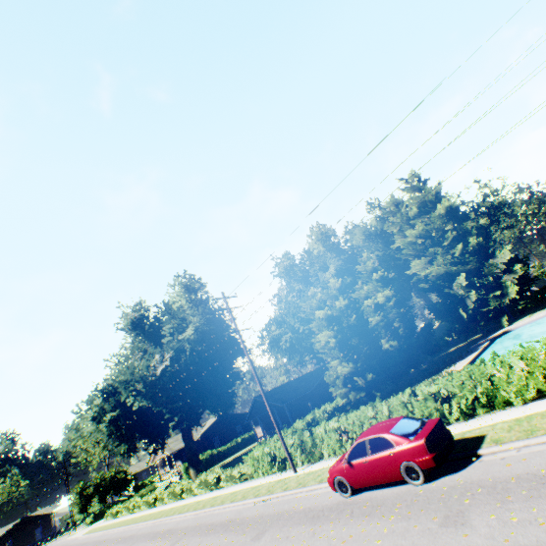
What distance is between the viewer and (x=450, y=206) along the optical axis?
4185 centimetres

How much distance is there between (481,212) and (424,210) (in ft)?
27.8

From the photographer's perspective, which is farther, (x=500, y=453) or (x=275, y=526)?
(x=275, y=526)

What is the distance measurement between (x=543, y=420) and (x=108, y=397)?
40.3m

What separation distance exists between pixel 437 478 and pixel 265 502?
32.8 feet

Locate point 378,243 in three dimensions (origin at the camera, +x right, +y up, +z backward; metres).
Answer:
(25.35, 7.04, -74.04)

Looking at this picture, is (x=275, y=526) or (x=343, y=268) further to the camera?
(x=343, y=268)

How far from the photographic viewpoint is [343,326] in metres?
33.1

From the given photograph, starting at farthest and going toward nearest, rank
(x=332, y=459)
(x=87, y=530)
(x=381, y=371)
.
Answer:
1. (x=87, y=530)
2. (x=381, y=371)
3. (x=332, y=459)

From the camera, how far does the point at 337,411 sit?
94.3 feet

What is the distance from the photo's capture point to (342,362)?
1131 inches

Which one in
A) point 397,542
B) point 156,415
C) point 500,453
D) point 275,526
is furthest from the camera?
point 156,415

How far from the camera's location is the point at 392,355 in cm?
3173

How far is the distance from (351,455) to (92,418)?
1442 inches

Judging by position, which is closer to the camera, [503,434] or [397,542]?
[397,542]

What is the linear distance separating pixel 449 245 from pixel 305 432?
35354 millimetres

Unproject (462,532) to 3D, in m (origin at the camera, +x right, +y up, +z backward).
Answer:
(3.90, -5.35, -6.35)

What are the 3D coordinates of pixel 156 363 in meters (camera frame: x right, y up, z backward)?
(-12.22, -9.64, -33.88)

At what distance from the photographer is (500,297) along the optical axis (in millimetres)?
37340

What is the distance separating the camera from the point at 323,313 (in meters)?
31.1

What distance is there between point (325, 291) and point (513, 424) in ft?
83.8

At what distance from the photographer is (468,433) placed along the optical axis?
35.6 feet

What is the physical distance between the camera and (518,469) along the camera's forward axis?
7457mm
